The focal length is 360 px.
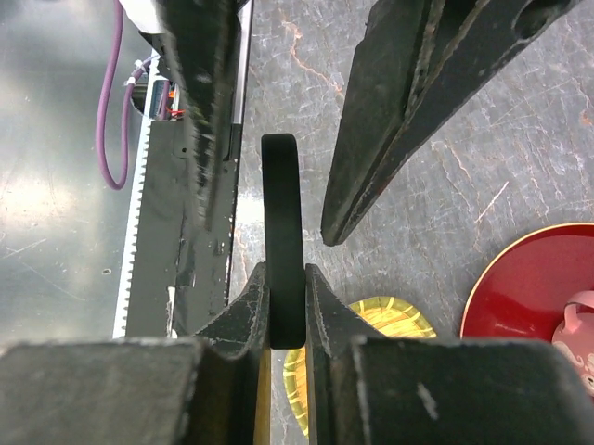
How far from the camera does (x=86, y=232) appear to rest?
0.440 meters

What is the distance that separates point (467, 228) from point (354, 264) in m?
0.144

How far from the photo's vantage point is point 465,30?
6.8cm

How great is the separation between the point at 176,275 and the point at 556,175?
479 millimetres

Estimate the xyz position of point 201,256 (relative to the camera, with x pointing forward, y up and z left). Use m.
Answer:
(0.433, -0.040, 0.112)

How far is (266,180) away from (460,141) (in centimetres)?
41.0

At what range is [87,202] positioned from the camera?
1.467 feet

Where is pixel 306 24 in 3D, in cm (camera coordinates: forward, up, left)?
(49.2, 27.2, -1.5)

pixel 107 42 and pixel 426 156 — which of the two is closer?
pixel 426 156

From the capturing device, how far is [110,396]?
31 millimetres

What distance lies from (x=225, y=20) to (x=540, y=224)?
481 mm

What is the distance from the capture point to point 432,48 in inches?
2.85

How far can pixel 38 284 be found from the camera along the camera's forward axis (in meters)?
0.428

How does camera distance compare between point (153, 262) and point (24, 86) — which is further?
point (24, 86)

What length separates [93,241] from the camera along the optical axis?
43.7 cm

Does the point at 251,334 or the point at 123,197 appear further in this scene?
the point at 123,197

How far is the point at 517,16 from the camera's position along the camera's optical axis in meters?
0.067

